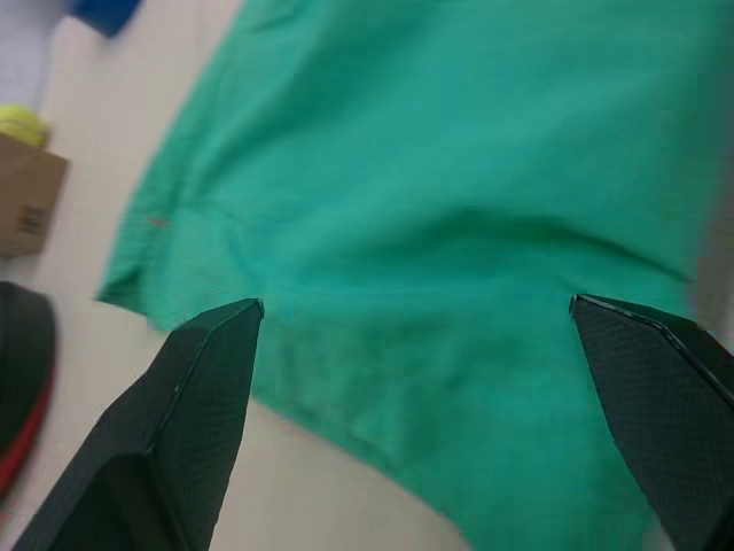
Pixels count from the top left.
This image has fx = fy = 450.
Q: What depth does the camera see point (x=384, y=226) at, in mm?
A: 124 millimetres.
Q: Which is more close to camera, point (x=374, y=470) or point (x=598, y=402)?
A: Point (x=598, y=402).
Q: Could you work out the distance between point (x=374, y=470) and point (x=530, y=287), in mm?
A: 70 millimetres.
